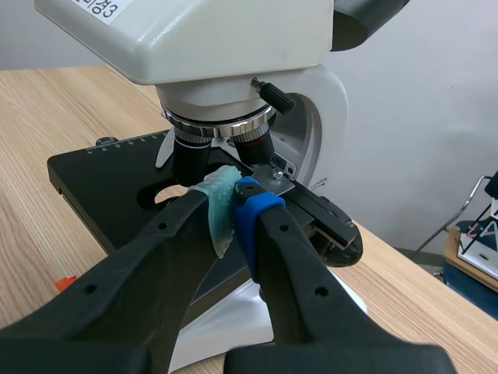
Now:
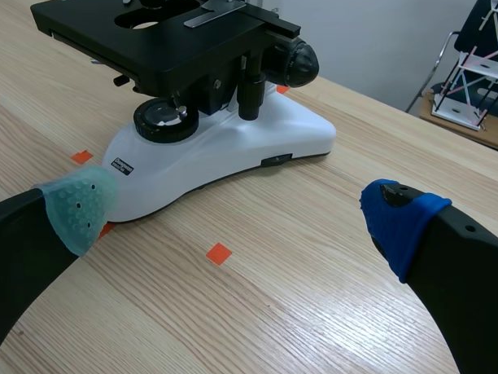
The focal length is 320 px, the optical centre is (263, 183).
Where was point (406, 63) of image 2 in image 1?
[433, 193]
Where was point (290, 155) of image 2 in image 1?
hidden
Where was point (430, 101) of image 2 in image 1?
[456, 240]
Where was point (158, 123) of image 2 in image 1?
hidden
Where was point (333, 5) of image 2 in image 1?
[367, 126]
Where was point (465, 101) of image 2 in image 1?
[494, 249]
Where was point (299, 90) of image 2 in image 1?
hidden
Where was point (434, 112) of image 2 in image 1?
[461, 254]
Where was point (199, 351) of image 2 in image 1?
out of view
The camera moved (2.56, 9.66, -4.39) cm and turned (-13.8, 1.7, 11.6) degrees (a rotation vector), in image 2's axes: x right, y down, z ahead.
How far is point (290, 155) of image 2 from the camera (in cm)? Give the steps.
In image 1: hidden, so can't triangulate
Depth ~ 40.1 cm
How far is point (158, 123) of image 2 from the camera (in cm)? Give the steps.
In image 1: hidden, so can't triangulate
Depth ~ 31.2 cm
